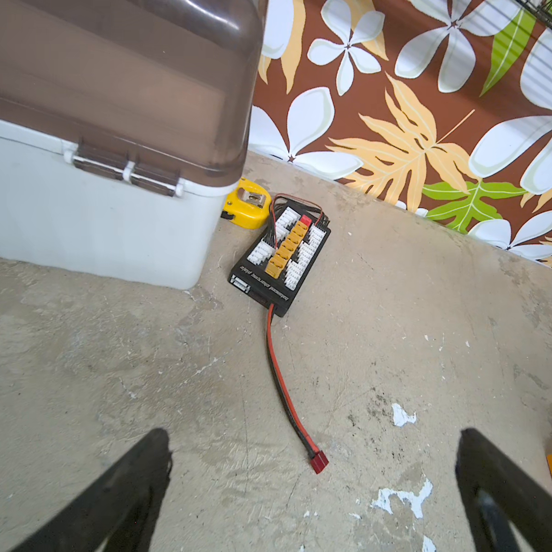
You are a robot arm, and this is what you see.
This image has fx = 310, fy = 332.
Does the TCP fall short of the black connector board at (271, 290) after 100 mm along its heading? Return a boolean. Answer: true
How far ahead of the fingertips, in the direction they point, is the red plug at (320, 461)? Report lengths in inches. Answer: 3.9
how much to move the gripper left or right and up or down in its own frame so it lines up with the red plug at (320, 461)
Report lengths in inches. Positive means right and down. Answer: [0.3, 6.0]
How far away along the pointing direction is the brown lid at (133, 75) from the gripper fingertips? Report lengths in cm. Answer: 10.7
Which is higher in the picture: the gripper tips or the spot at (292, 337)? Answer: the spot at (292, 337)
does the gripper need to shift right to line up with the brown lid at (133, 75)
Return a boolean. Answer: false
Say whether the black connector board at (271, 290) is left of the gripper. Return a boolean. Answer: true
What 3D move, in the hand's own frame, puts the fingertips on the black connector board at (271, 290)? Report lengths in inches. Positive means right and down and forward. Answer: [-1.5, 2.6, 8.3]
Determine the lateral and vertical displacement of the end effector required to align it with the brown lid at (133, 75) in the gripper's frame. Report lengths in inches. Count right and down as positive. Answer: [-3.2, -3.9]
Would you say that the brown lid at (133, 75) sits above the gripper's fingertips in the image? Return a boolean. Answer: true
